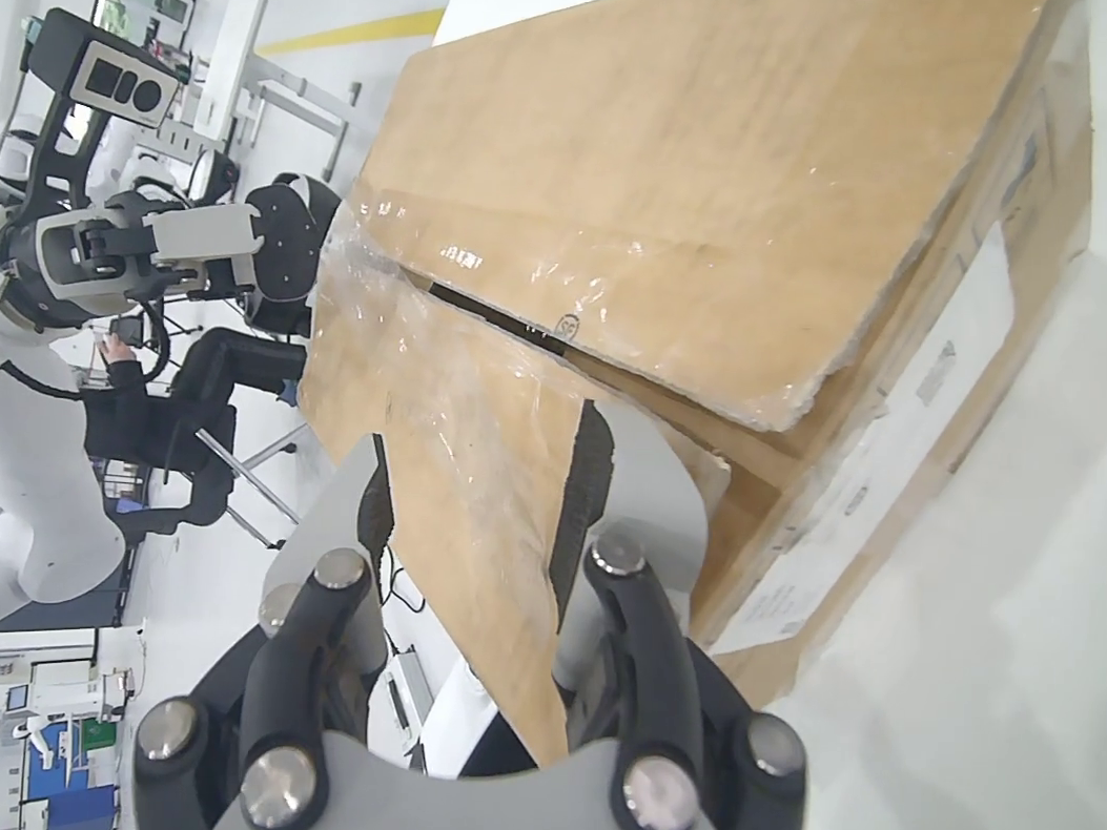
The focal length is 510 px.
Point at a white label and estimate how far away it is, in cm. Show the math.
Pixel: (890, 458)
Edges: (758, 645), (1008, 270)
Apparent size = √((1008 - 758)² + (645 - 270)²) = 451 px
Physical size ≈ 13.2 cm
Distance from the camera = focal length · physical size / apparent size = 510 · 13.2 / 451 = 14.9 cm
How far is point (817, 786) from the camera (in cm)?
23.0
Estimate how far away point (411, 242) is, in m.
0.241
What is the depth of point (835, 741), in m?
0.227
